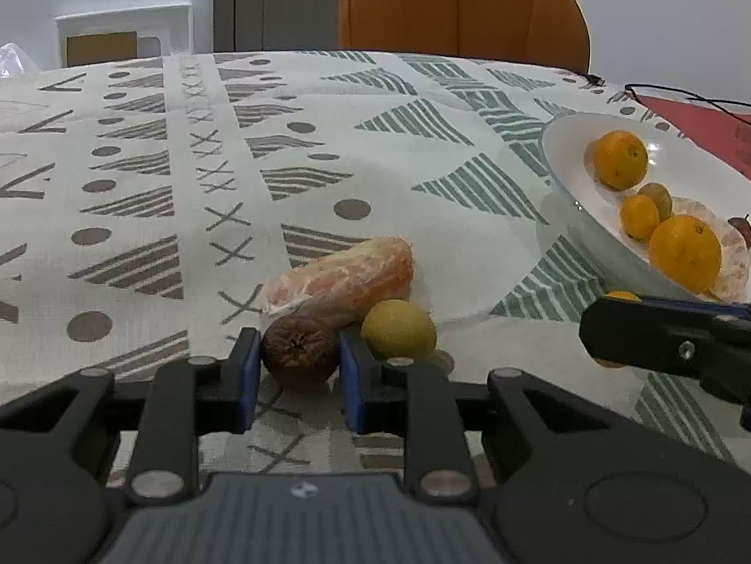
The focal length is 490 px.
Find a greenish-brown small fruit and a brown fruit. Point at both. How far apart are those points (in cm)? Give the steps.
Greenish-brown small fruit: pixel (397, 329), depth ≈ 15.9 cm
Brown fruit: pixel (301, 353), depth ≈ 15.1 cm
Difference across the image ≈ 3.2 cm
Depth difference = 15.9 − 15.1 = 0.8 cm
Total distance = √(difference across the image² + depth difference²) = √(3.2² + 0.8²) = 3.3 cm
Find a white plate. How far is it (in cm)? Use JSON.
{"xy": [570, 138], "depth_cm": 27.2}
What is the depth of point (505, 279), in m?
0.205
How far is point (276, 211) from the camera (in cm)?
22.8
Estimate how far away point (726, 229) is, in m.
0.211
